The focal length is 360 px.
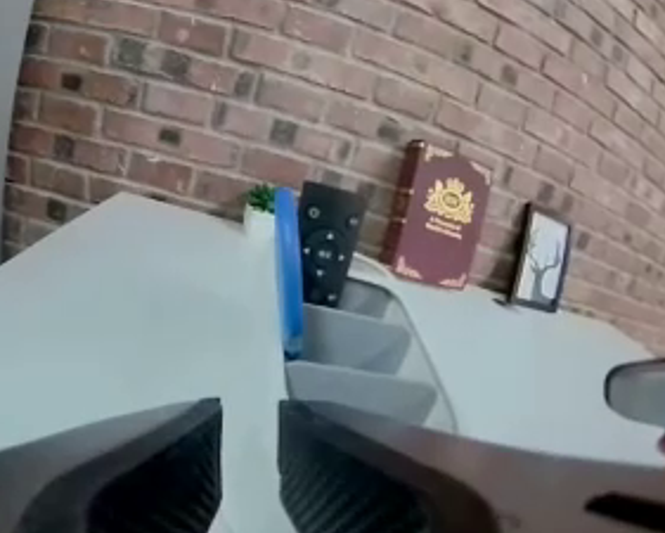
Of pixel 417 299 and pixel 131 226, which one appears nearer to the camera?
pixel 131 226

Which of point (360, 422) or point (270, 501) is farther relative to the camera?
point (270, 501)

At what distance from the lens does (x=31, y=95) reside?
0.42 metres

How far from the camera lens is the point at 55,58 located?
41.1cm

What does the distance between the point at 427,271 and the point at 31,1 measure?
0.76 meters

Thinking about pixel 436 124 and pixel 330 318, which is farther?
pixel 436 124

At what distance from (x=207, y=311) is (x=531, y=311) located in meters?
0.67

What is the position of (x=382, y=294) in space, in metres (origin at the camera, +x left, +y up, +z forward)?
(-0.033, -0.019, 0.242)

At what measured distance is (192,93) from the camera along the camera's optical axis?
0.50 metres

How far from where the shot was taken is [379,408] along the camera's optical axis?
0.568 ft

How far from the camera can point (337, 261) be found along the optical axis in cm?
21.1

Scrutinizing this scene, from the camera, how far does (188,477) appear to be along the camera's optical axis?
0.09 meters

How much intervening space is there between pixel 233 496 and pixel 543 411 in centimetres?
36.3

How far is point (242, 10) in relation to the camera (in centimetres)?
46.5

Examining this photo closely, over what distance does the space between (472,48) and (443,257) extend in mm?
376

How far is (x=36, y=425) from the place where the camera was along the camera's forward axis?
147mm

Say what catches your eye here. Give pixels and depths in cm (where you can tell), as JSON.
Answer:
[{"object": "scissors", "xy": [289, 271]}, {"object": "container", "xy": [365, 342], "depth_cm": 21.2}]

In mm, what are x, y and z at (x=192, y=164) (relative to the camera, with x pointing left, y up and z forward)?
(229, 169, 544)
